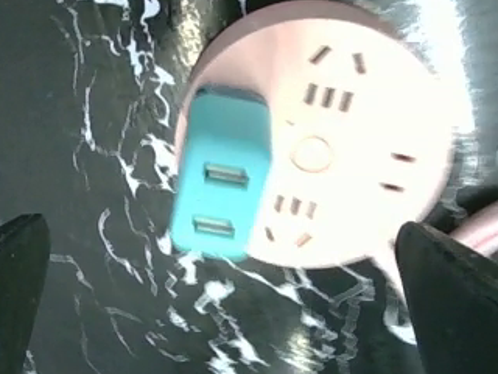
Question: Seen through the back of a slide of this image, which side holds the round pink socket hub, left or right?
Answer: Left.

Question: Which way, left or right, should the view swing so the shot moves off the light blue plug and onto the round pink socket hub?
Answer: Right.

